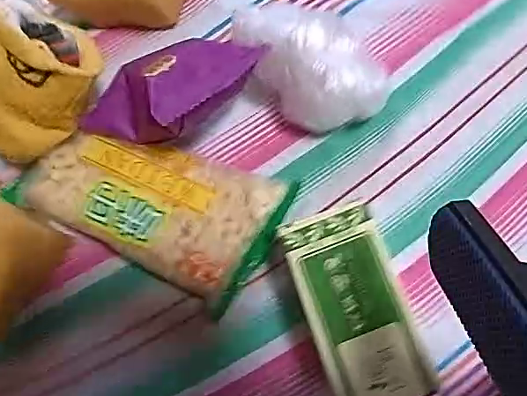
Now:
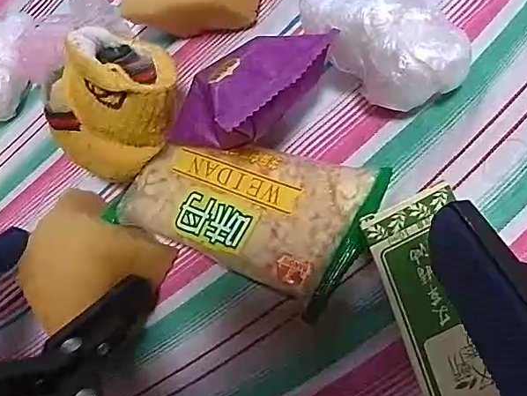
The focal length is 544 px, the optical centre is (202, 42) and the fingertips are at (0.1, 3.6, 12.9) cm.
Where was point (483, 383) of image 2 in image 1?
[396, 385]
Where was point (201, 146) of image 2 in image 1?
[115, 137]
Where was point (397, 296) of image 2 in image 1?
[313, 299]
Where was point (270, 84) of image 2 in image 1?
[203, 86]
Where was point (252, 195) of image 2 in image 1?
[165, 191]
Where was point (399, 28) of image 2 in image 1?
[329, 53]
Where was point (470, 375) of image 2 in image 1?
[382, 377]
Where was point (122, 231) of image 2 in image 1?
[20, 213]
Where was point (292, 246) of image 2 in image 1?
[204, 245]
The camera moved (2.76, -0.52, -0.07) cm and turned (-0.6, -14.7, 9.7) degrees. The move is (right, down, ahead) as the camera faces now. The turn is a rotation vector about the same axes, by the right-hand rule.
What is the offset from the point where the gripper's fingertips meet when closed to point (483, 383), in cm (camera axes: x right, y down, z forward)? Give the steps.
In image 1: (396, 385)
Lens distortion: too large to triangulate
Depth by eye ≈ 11.0 cm
Right of the camera ≈ 7.5 cm
Down from the camera ≈ 9.1 cm
Offset = (right, down, depth) - fingertips = (7.5, 9.1, 11.0) - (0.1, 3.6, 12.9) = (7.4, 5.5, -1.9) cm
Between the fingers? no
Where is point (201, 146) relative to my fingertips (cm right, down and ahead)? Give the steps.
In image 1: (115, 137)
Lens distortion: small
With the camera's turn undone = (115, 137) rotated by (0.6, 14.7, -9.7) degrees = (272, 132)
Shift in x = 272 - 201 = 71 px
Pixels from centre = 272 - 202 = 70 px
Depth = (focal length * move right - pixels from centre * move ahead) / shift = (544 * 2.76 - 70 * (-0.07)) / 71 = (1501.44 - (-4.9)) / 71 = 1506.34 / 71 = 21.2 cm
Right of the camera = (x - centre x) * depth / focal length = (201 - 202) * 21.2 / 544 = 0.0 cm
Down from the camera = (y - centre y) * depth / focal length = (146 - 42) * 21.2 / 544 = 4.1 cm
Offset = (right, down, depth) - fingertips = (0.0, 4.1, 21.2) - (0.1, 3.6, 12.9) = (-0.1, 0.5, 8.3) cm
Between the fingers? no
